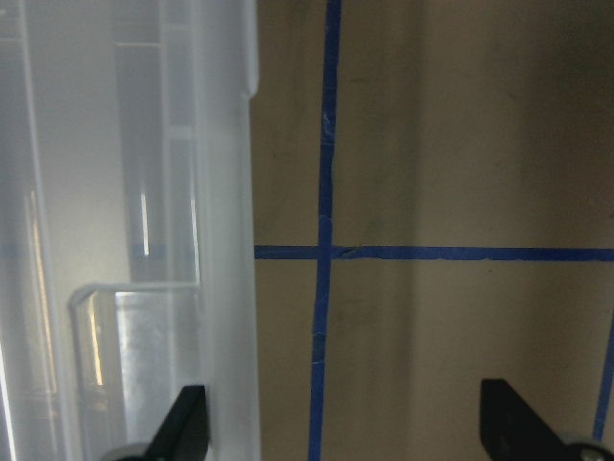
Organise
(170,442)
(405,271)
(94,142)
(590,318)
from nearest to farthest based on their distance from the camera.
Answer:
1. (170,442)
2. (94,142)
3. (405,271)
4. (590,318)

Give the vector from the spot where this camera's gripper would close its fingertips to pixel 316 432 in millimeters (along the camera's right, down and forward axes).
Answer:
(-6, 95, 179)

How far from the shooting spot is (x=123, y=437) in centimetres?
31.7

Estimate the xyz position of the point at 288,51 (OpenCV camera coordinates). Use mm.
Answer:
(-13, -118, 291)

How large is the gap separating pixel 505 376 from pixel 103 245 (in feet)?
1.026

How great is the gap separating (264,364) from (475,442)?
18.2cm

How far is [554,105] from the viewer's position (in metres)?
0.314

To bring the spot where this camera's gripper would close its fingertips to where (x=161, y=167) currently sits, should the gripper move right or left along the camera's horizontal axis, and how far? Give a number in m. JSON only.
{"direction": "left", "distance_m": 0.109}

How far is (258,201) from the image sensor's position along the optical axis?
30.6cm

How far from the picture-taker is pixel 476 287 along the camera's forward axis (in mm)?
332

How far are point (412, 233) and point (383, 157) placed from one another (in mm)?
58

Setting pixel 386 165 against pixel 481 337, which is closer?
pixel 386 165

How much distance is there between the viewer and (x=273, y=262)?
0.314 metres

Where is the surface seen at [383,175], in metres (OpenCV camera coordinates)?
(0.052, -0.040, 0.311)

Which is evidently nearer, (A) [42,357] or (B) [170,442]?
(B) [170,442]

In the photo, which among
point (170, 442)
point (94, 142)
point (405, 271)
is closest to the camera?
point (170, 442)

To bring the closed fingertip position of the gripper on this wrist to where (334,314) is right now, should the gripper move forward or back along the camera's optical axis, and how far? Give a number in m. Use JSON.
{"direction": "forward", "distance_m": 0.164}

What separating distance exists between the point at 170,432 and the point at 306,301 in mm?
208

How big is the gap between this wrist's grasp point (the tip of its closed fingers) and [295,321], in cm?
16.4

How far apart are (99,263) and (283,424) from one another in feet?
0.582

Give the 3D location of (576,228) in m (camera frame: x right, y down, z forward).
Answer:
(0.200, -0.003, 0.332)

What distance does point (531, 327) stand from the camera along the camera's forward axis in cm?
34.2

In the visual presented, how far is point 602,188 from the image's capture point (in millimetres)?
328

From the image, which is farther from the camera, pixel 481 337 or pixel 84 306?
pixel 481 337

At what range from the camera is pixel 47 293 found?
30.1 centimetres

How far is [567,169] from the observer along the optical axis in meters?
0.323

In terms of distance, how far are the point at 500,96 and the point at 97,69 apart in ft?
0.882
